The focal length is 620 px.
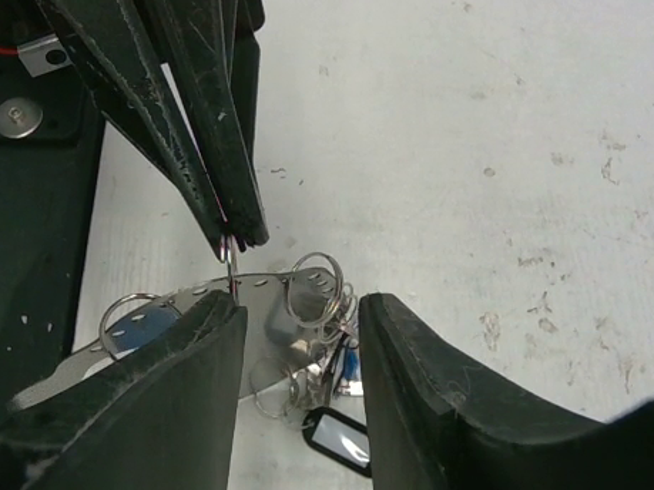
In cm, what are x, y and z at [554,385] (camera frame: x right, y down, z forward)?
(12.1, 7.5, 33.3)

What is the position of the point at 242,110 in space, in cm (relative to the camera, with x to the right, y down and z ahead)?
(-2.5, -4.0, 18.2)

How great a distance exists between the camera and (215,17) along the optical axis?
141mm

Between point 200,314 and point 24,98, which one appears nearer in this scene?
point 200,314

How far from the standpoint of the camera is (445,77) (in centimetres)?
41.4

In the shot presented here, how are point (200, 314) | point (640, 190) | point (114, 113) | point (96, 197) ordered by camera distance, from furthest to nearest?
point (640, 190) > point (96, 197) > point (114, 113) > point (200, 314)

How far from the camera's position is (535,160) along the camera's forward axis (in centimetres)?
39.1

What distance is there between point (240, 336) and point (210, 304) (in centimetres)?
2.2

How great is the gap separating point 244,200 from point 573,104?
32.9cm

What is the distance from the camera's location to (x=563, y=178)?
1.270ft

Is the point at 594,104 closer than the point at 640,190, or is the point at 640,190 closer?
the point at 640,190

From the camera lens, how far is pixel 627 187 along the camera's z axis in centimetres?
38.7

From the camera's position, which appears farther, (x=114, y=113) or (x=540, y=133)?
(x=540, y=133)

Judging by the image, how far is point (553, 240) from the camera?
36.9cm

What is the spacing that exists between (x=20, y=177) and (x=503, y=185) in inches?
11.46

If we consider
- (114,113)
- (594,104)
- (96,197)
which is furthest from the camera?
(594,104)

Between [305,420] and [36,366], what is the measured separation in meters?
0.143

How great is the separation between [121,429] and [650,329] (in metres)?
0.347

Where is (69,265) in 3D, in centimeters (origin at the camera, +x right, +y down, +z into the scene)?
(-14.5, 1.2, 34.3)

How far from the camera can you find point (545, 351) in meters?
0.341

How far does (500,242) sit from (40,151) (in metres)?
0.281

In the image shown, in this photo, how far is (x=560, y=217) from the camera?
0.375m

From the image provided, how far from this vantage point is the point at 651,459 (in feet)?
0.111
